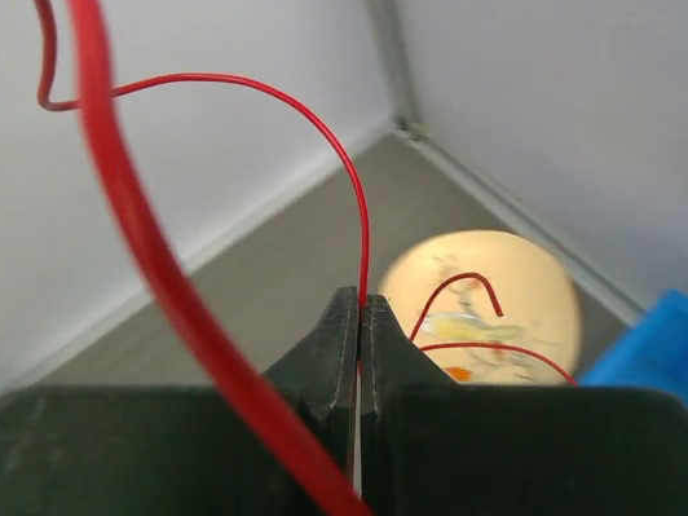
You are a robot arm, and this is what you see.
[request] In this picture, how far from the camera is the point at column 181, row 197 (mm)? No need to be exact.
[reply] 619 millimetres.
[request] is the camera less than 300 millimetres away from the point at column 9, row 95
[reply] No.
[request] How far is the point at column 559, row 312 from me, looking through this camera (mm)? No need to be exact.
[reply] 470 millimetres.
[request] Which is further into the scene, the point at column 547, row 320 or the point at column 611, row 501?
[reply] The point at column 547, row 320.
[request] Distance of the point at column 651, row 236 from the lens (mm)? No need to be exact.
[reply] 441 millimetres.
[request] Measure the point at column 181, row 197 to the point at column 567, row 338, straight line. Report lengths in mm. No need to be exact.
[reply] 457 millimetres.
